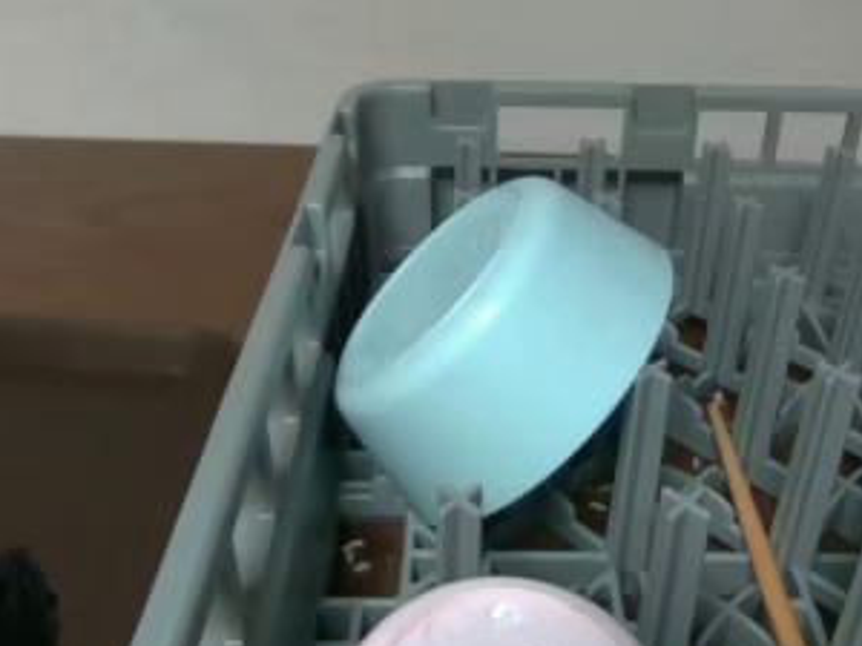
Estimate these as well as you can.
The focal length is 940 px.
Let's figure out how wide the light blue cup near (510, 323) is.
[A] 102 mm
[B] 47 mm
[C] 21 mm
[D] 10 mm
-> [A] 102 mm
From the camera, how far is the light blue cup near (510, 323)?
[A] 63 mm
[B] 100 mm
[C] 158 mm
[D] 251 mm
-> [D] 251 mm
